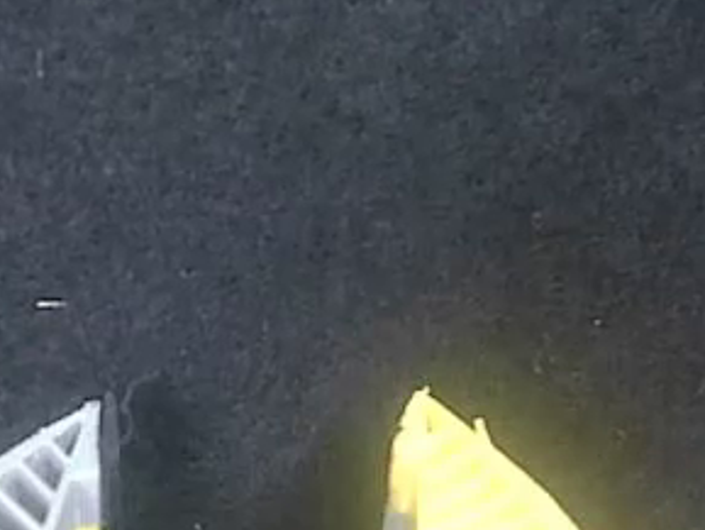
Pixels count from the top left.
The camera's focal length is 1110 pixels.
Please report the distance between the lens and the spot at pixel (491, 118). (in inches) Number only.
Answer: 5.3
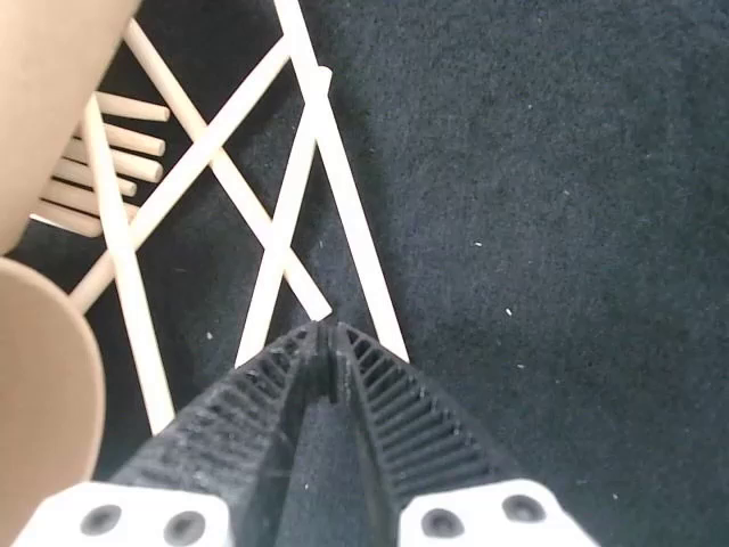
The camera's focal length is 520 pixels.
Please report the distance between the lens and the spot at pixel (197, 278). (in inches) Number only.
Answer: 5.5
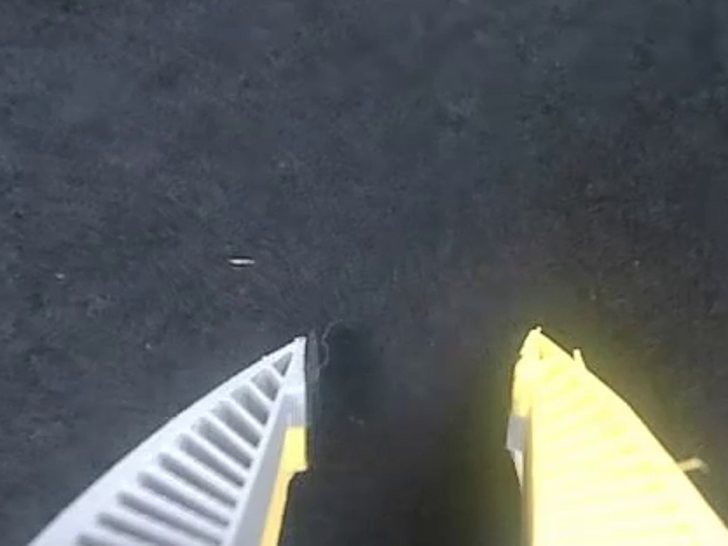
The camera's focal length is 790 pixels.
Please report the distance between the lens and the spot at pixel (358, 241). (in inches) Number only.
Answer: 5.1
